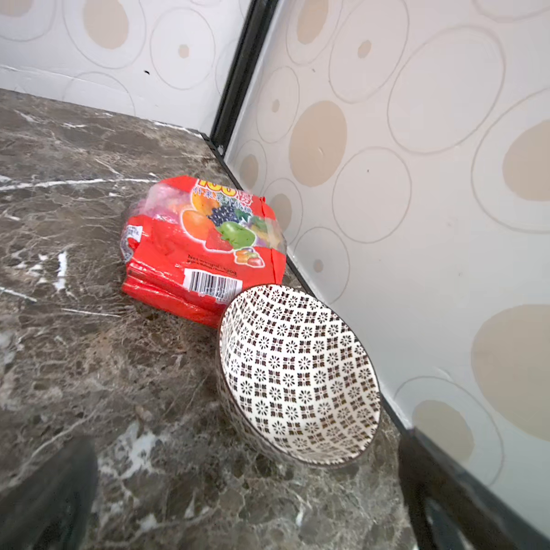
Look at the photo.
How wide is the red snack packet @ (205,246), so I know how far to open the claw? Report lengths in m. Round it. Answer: 0.14
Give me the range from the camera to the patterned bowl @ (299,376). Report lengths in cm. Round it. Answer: 25
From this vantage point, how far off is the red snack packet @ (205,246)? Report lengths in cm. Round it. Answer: 26
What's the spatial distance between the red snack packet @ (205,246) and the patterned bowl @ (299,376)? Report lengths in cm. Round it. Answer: 13
